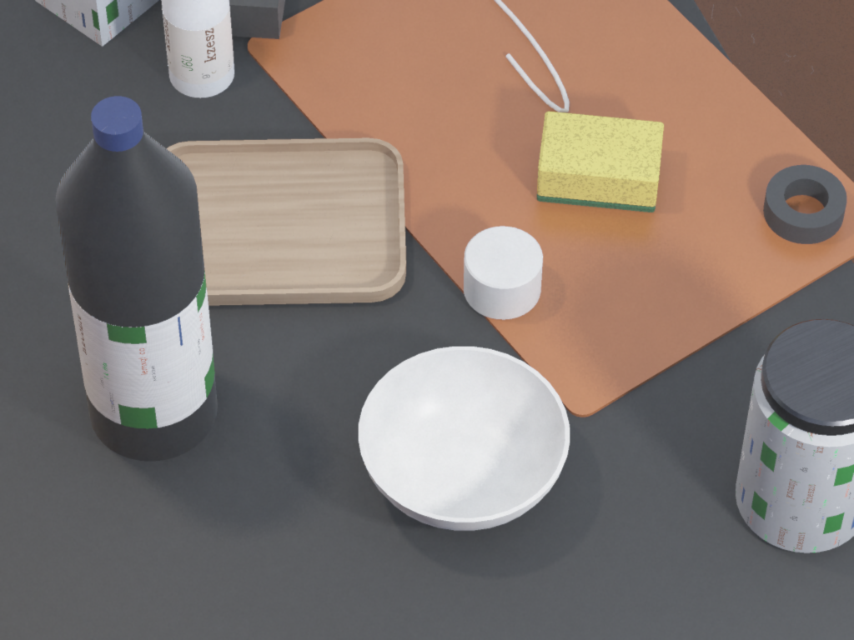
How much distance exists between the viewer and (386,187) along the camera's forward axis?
207.4 cm

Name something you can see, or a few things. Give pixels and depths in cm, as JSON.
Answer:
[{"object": "cylinder", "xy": [503, 272], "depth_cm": 198.4}, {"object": "bowl", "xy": [464, 437], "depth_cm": 194.8}]

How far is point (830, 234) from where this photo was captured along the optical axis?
2.049m

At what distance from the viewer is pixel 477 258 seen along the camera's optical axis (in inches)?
78.41

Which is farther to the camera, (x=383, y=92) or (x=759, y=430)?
(x=383, y=92)

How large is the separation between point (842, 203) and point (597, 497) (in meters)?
0.298

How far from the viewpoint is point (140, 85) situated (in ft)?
7.012

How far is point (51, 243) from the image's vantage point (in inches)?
80.68

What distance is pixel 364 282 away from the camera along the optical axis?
2.023 m

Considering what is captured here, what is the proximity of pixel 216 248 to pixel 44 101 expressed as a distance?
195mm

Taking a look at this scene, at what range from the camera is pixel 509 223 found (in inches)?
81.05

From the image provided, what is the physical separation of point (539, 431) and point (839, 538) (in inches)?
8.37

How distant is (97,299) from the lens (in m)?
1.799

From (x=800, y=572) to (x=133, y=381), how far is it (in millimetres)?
456

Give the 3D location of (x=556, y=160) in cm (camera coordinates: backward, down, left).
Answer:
(-204.4, -11.4, -9.2)

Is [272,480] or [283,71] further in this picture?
[283,71]

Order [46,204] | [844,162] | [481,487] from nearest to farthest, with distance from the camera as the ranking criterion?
1. [481,487]
2. [46,204]
3. [844,162]

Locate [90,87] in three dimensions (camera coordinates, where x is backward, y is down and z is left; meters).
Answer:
(-2.136, -0.173, 0.251)
